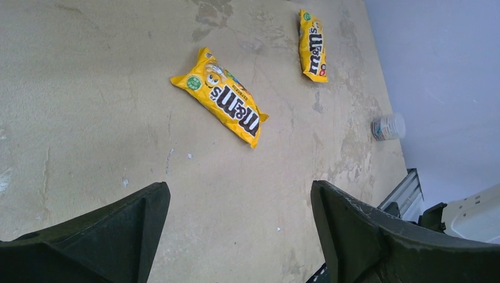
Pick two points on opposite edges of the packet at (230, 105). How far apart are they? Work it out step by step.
Real span ≈ 11.4 cm
Endpoints: (193, 68), (259, 134)
Span in the image = √((259 − 193)² + (134 − 68)²) = 93 px
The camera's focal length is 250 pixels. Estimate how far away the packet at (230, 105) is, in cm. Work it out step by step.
Distance from the camera = focal length × real span ÷ span in the image = 250 × 11.4 ÷ 93 = 30.6 cm
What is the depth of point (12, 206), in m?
0.182
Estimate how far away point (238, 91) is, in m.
0.307
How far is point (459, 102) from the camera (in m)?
0.612
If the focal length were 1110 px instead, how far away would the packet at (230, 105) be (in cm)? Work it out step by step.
Distance from the camera = focal length × real span ÷ span in the image = 1110 × 11.4 ÷ 93 = 136.1 cm
